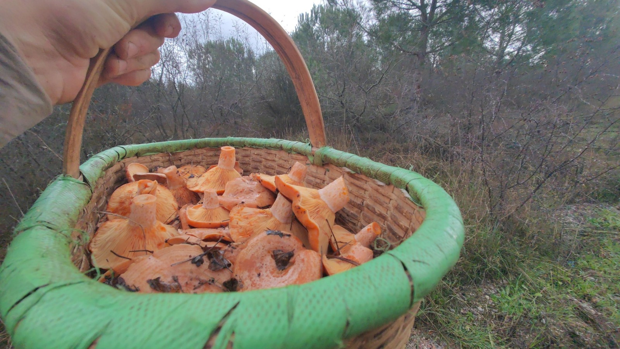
> Okay, and how long is the mushroom cap @ (175, 272) in centimetres? Number only.
8.5
